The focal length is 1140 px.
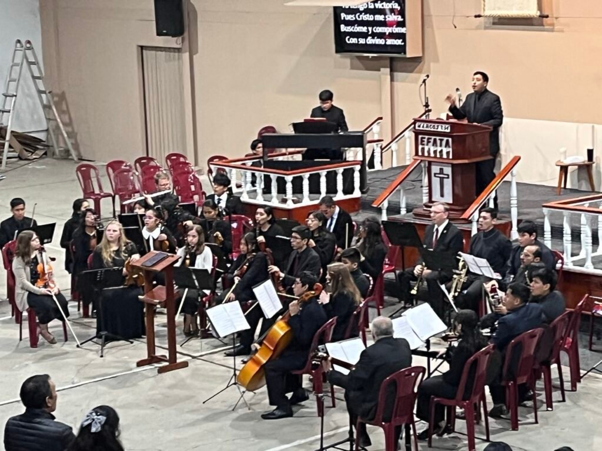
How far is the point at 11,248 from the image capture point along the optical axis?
11914 mm

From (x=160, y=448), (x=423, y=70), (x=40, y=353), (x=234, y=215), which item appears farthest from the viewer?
(x=423, y=70)

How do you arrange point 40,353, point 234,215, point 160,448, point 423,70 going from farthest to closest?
point 423,70 → point 234,215 → point 40,353 → point 160,448

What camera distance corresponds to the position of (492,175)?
1236 centimetres

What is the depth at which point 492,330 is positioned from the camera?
8.92m

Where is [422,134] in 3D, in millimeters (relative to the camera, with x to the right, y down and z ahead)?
(1306, -977, 12258)

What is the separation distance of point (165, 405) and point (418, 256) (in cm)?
392

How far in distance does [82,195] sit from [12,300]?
301 inches

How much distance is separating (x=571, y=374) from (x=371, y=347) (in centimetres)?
249

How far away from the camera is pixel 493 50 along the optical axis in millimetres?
15047

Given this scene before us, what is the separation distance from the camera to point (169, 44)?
20562 millimetres

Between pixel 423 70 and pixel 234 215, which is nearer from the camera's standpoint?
pixel 234 215

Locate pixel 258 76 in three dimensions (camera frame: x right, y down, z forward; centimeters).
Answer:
(-71, -249, 1897)

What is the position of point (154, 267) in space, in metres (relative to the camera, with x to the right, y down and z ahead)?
(-1.29, 0.37, 10.09)

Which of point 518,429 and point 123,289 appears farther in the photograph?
point 123,289

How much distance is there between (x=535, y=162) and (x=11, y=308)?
665 centimetres

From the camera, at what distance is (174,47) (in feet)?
67.3

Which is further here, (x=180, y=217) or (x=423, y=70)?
(x=423, y=70)

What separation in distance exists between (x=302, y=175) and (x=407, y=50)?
124 inches

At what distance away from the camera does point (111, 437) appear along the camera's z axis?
555 cm

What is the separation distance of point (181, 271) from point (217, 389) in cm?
122

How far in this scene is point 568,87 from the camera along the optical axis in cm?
1420

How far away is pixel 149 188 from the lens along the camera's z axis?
16.0m
